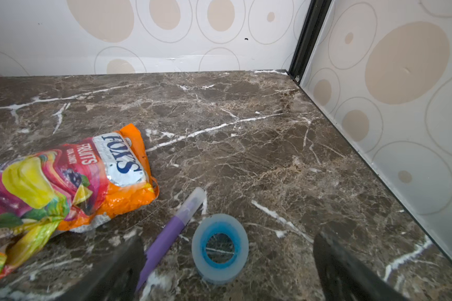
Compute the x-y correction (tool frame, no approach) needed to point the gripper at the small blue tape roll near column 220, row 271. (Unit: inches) left: 0.3 and down: 2.4
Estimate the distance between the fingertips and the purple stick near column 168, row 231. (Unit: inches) 3.6
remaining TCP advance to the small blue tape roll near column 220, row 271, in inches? 0.8
